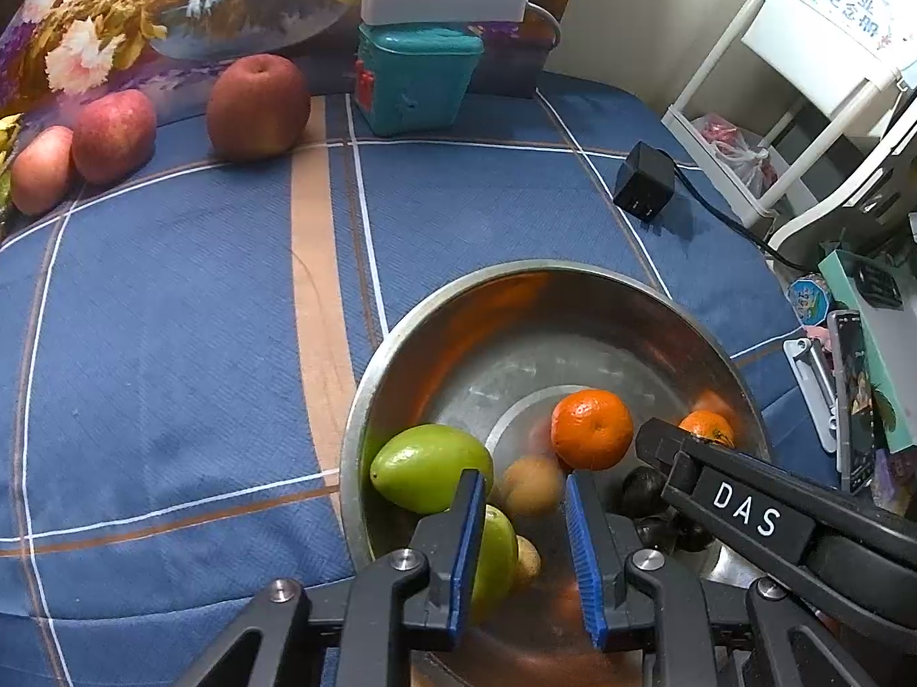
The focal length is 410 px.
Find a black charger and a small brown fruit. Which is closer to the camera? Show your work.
Black charger: at (642, 190), depth ≈ 29.5 cm
Small brown fruit: at (531, 484), depth ≈ 18.6 cm
Depths: 18.6 < 29.5
Closer to the camera: small brown fruit
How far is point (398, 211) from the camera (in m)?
0.236
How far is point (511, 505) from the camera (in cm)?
18.4
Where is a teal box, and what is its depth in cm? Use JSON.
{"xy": [416, 75], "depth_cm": 22.4}
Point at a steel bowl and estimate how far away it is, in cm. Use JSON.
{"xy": [439, 328], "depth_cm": 18.4}
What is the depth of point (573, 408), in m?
0.188
